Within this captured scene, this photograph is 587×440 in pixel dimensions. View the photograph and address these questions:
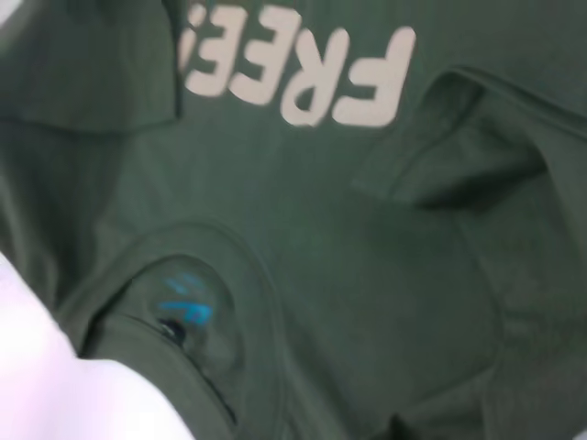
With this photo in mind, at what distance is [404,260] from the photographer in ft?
0.78

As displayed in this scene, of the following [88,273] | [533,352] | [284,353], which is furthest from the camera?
[88,273]

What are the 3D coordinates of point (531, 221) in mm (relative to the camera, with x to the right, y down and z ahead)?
(86, 0, 208)

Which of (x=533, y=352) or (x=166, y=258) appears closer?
(x=533, y=352)

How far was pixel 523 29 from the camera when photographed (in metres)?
0.22

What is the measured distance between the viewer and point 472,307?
0.21m

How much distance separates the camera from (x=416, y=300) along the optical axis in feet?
0.75

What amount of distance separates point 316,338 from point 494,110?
12.4 cm

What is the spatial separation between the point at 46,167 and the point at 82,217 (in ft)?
0.16

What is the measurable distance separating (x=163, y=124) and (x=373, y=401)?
0.22 metres

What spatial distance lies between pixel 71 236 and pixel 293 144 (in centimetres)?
19.0

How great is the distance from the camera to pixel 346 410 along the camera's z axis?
0.24m

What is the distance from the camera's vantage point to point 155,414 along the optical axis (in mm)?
311

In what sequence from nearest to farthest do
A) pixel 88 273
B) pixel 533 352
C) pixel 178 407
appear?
pixel 533 352, pixel 178 407, pixel 88 273

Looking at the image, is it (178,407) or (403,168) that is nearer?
(403,168)

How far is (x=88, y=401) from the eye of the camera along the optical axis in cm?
34.8

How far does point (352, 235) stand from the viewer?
0.833ft

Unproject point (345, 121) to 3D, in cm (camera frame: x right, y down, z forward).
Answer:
(2.2, -4.9, 26.9)

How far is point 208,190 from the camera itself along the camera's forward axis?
1.042ft

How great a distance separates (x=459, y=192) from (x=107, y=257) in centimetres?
23.7

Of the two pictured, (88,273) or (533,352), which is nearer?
(533,352)

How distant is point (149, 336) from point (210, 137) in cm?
12.1

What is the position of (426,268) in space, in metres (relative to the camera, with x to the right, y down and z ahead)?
(0.052, 0.019, 0.230)
